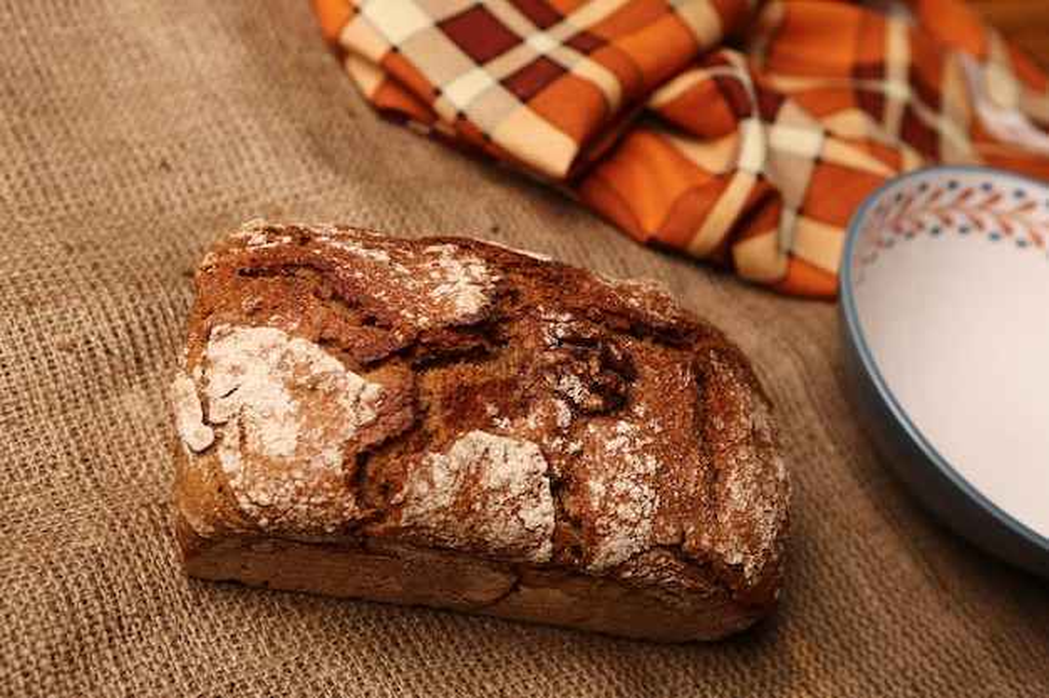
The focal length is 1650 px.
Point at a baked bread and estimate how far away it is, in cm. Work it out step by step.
Position in the image: (475, 439)
Endpoints: (183, 369), (786, 509)
Span in the image = sqrt((786 - 183)^2 + (509 - 369)^2) = 619 px
True span ≈ 20.0 cm
Distance = focal length * true span / span in the image = 1650 * 20.0 / 619 = 53.3 cm
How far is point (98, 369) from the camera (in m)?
0.58
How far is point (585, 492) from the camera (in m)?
0.53
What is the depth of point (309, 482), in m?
0.50
